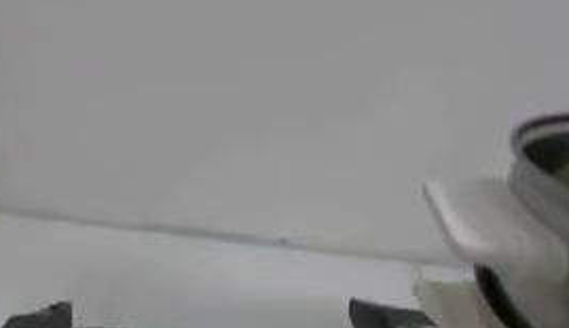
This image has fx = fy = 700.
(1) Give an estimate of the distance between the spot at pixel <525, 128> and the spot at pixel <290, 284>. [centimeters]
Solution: 30.1 centimeters
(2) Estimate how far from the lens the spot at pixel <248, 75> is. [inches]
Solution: 26.4 inches
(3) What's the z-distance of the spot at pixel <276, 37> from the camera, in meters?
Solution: 0.660 meters
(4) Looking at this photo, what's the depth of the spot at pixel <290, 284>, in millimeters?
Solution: 646 millimeters
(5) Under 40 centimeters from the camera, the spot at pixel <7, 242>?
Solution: No
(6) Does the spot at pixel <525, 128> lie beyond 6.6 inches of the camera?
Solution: Yes
